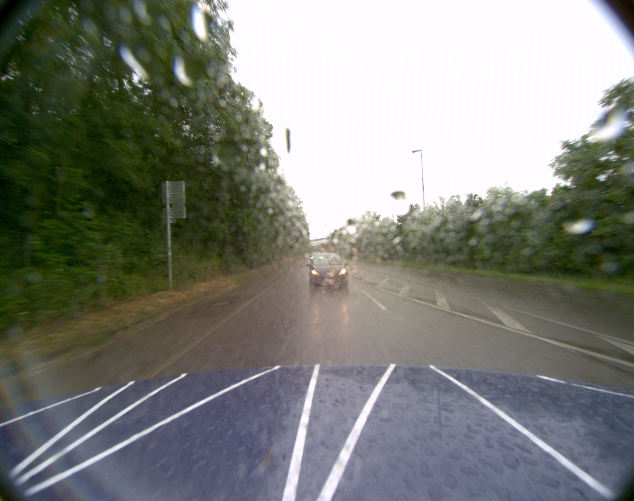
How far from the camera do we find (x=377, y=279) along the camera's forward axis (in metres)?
12.2

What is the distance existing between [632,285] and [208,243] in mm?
18446

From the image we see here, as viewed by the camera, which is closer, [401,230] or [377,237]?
[401,230]

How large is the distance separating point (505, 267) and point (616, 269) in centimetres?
473

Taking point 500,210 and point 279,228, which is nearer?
point 500,210

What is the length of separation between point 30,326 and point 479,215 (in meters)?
19.4

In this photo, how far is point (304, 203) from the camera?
149 feet

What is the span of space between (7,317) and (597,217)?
16.6 meters

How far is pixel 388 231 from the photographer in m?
30.4

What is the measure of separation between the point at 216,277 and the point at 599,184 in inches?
667

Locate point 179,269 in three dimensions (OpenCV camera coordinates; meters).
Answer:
(-5.55, 0.68, 8.89)

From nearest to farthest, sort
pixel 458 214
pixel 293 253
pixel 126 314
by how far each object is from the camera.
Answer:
pixel 126 314
pixel 458 214
pixel 293 253

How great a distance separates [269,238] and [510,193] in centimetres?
1863

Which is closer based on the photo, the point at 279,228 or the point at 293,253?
the point at 279,228

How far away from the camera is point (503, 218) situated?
14.6 m

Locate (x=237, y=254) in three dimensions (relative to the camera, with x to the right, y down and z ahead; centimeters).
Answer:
(-582, 12, 1609)

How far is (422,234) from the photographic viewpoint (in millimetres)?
19147

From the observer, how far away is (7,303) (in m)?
3.96

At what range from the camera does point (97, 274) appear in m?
5.58

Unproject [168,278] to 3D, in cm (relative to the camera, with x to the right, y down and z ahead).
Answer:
(-523, 89, 780)

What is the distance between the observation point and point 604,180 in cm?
835

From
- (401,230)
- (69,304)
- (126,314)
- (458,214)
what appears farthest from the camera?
(401,230)

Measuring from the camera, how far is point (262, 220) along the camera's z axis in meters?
21.6
